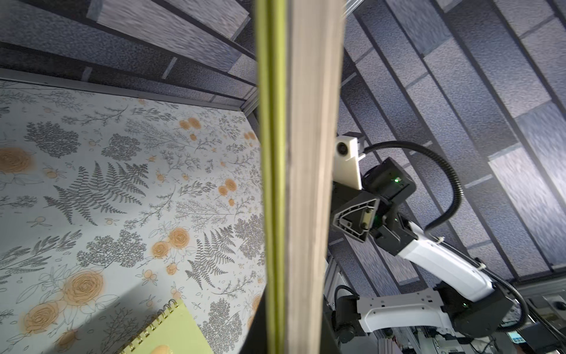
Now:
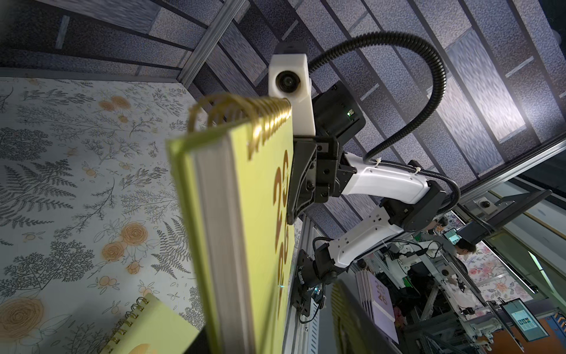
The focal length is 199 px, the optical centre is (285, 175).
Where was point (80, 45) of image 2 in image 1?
[177, 77]
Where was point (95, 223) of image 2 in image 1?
[153, 221]
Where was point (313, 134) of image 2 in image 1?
moved
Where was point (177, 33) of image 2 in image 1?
[248, 73]
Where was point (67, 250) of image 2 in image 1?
[129, 239]
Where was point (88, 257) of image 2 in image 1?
[141, 249]
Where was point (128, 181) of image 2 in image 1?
[184, 190]
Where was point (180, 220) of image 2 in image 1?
[217, 235]
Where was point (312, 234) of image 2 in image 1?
[335, 280]
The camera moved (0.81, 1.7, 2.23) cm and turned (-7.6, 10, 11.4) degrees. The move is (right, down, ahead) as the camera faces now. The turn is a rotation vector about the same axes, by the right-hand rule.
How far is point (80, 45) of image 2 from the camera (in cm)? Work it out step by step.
Match in image 1: (177, 77)
Lens distortion: small, but non-square pixels can throw off triangulation
Estimated depth ~ 43.7 cm
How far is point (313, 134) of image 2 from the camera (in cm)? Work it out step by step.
Match in image 1: it moved, so can't triangulate
Estimated depth ~ 20.7 cm
